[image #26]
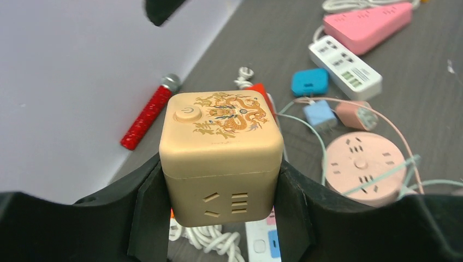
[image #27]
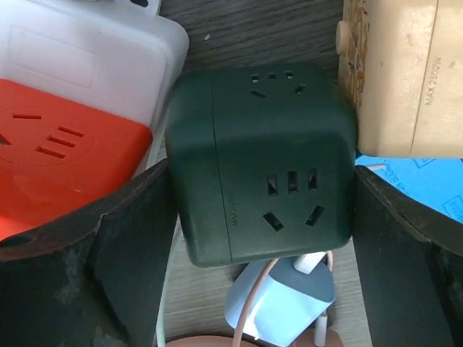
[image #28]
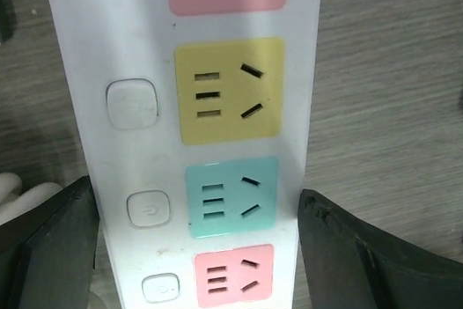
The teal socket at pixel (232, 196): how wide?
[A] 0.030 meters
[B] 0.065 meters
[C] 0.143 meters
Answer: [A] 0.030 meters
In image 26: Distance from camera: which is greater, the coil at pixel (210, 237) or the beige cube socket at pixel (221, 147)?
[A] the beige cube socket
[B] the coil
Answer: [B] the coil
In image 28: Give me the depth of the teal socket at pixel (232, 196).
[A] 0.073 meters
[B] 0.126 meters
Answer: [B] 0.126 meters
